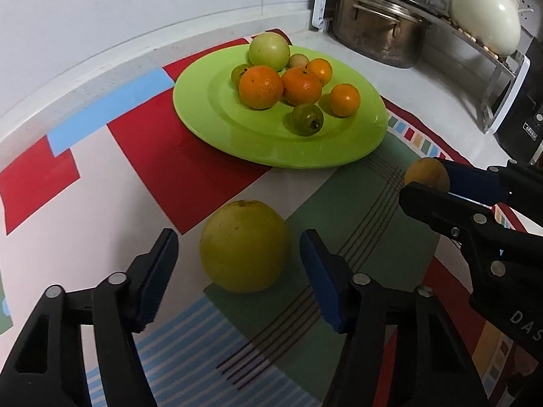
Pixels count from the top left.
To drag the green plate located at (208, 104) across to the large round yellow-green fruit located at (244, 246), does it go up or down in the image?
down
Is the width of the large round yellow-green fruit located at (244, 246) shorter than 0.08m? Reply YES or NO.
YES
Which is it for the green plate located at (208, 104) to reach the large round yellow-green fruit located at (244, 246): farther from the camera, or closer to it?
closer
